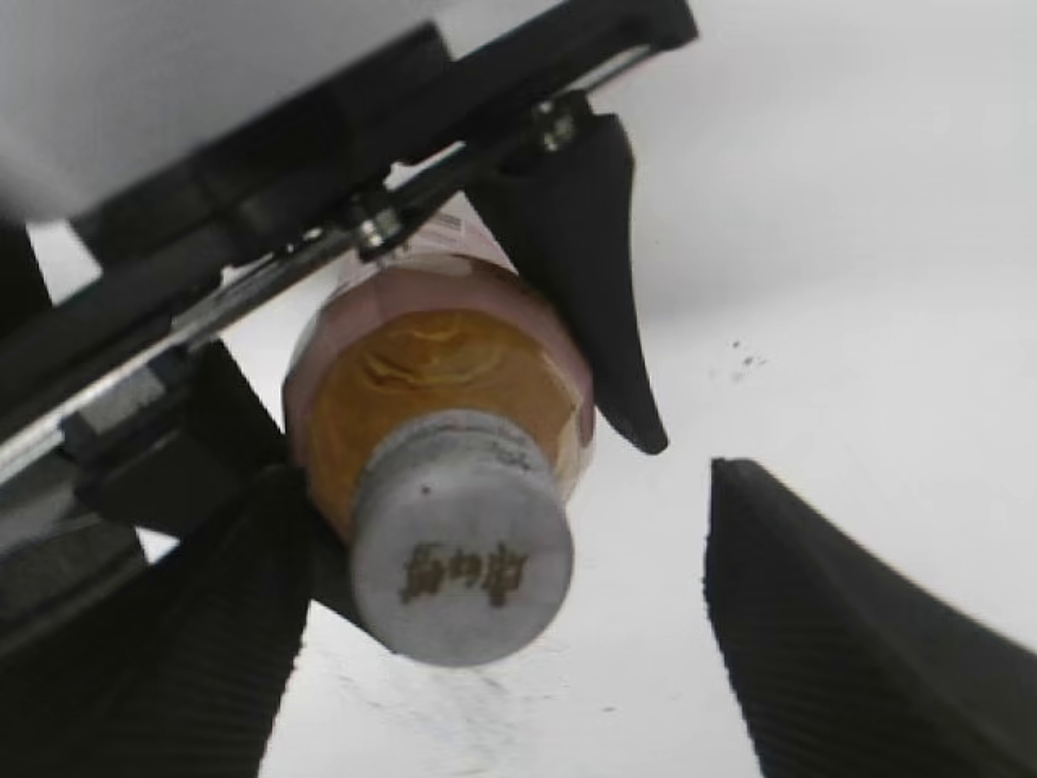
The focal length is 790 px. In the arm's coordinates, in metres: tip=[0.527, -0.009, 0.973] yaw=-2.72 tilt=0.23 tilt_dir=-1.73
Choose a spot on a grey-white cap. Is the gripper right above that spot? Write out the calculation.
Grey-white cap: at (462, 558)
Where the gripper would land: (514, 525)
Offset right in the image ≈ -0.009 m
Offset up in the image ≈ 0.005 m (as if seen from straight overhead; perspective puts the point's pixel below the landing spot)
Image right, in the arm's axes = (cos(yaw), sin(yaw)) = (cos(-2.72), sin(-2.72)) = (-0.912, -0.409)
Image up, in the arm's axes = (-sin(yaw), cos(yaw)) = (0.409, -0.912)
Move = offset right · image right + offset up · image up = -0.009 · (-0.912, -0.409) + 0.005 · (0.409, -0.912) = (0.010, -0.001) m
Target = tip + move = (0.527, -0.009) + (0.010, -0.001) = (0.537, -0.010) m
Length of the move = √(0.010² + (-0.001)²) = 0.010 m
Lined up (within 0.02 m)? 0.010 < 0.02, so yes
